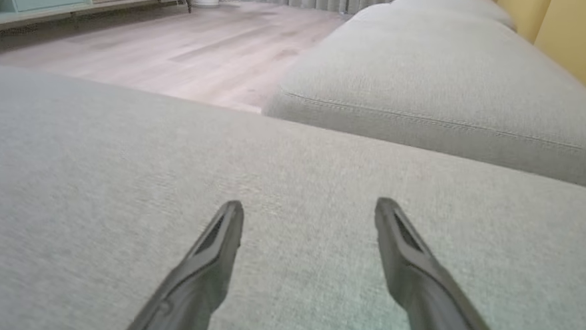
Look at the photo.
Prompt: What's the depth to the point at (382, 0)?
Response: 321.0cm

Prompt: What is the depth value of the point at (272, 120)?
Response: 32.5cm

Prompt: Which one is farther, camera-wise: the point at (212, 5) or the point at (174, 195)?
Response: the point at (212, 5)

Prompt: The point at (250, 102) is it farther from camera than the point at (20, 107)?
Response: yes

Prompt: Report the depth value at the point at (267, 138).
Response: 27.2cm

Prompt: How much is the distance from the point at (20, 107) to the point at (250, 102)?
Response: 104.4cm

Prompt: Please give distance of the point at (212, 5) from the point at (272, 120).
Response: 324.7cm

